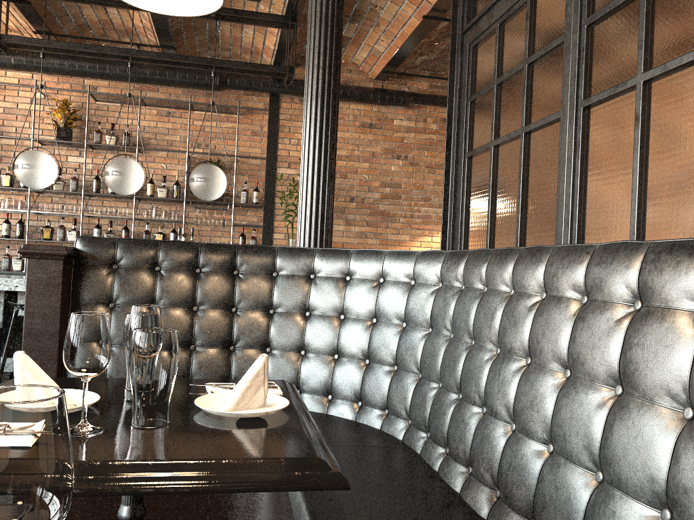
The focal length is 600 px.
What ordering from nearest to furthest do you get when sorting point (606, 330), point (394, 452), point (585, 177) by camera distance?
point (606, 330)
point (394, 452)
point (585, 177)

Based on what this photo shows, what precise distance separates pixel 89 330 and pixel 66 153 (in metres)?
6.74

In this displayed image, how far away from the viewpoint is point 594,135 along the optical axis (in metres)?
2.15

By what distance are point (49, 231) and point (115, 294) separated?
16.1 ft

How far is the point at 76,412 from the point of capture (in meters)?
1.39

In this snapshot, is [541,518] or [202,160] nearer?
[541,518]

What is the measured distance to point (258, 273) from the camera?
278 cm

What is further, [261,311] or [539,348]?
[261,311]

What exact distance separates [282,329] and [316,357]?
0.68 ft

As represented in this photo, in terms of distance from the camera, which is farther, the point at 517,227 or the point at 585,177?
the point at 517,227

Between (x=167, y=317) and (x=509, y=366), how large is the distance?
1.62 metres

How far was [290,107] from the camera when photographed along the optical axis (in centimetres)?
730

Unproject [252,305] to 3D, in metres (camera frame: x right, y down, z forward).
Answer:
(-0.43, 0.21, 2.74)

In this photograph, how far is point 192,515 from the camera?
221cm

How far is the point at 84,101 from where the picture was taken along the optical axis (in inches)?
284

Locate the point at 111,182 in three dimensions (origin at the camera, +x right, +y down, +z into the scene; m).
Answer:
(-2.06, -0.68, 5.26)

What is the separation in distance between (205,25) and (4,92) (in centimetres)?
260

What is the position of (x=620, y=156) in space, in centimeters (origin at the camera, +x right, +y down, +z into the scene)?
(91, -35, 200)

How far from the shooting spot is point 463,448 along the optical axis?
1743 mm

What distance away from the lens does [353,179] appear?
24.5 ft

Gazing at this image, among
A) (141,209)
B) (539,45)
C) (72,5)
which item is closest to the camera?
(539,45)

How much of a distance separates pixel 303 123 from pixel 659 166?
79.4 inches

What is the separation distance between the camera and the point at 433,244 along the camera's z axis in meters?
7.65
